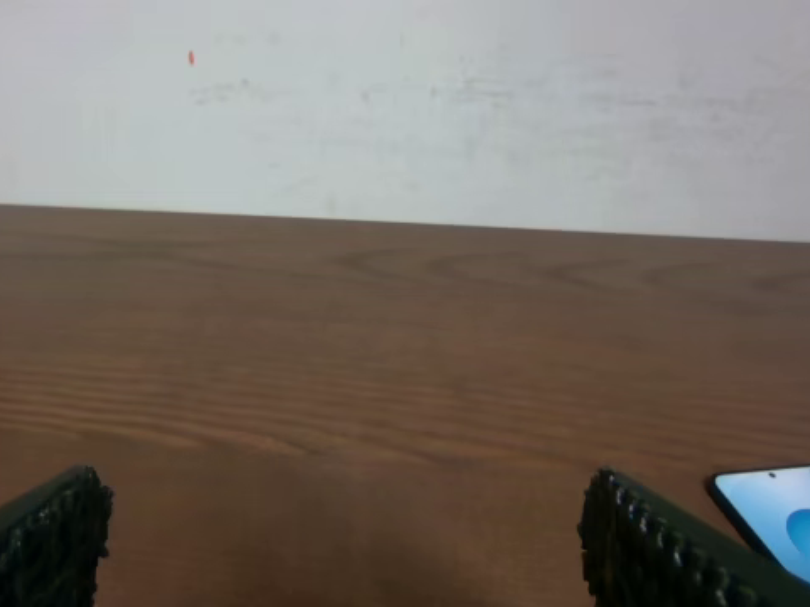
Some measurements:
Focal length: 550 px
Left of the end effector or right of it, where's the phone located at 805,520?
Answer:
Right.
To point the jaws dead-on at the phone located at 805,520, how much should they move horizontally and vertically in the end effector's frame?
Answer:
Right 23.5 centimetres / down 15.0 centimetres.
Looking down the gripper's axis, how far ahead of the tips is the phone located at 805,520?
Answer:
13.1 centimetres.
